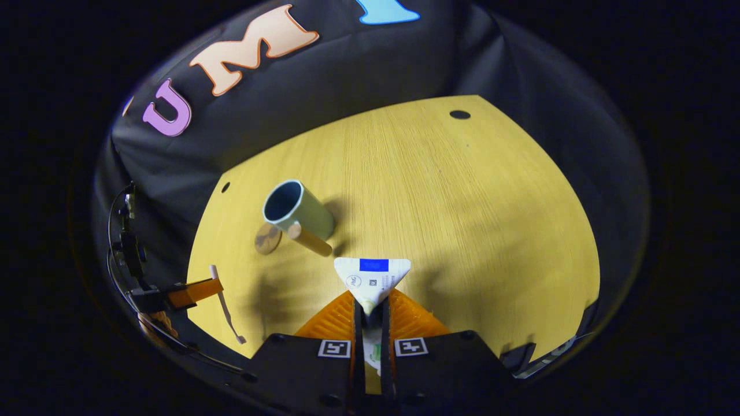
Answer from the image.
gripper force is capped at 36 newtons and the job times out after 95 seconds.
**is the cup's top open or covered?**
open, no lid on it

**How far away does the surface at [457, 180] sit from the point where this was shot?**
around 29.9cm

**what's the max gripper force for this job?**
36 newtons

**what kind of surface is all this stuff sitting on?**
it's a light wood-grain table.

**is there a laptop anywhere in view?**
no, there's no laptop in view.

